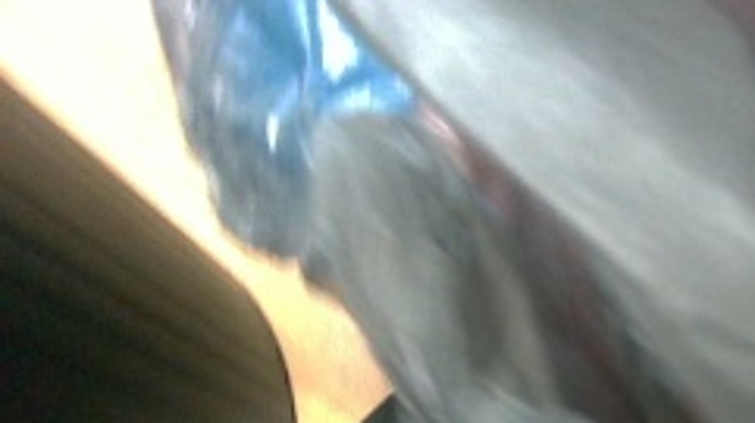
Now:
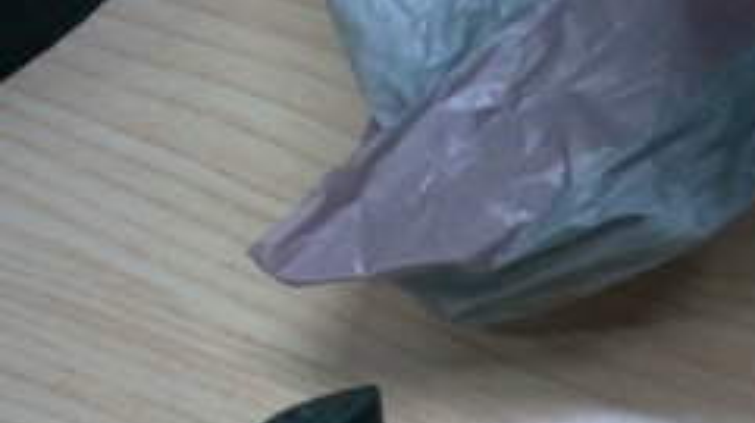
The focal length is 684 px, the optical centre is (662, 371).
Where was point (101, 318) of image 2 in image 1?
out of view
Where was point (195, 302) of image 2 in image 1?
out of view
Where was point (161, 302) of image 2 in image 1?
out of view
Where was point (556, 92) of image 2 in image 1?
out of view
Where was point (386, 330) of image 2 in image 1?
out of view
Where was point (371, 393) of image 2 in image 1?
on the gripper
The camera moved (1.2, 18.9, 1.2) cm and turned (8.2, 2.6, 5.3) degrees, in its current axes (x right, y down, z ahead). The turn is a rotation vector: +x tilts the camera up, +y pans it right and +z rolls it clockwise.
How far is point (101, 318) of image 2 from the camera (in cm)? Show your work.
In image 1: out of view, so can't triangulate
Estimated depth ≈ 11.4 cm
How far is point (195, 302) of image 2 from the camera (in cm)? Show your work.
In image 1: out of view, so can't triangulate
Estimated depth ≈ 11.5 cm
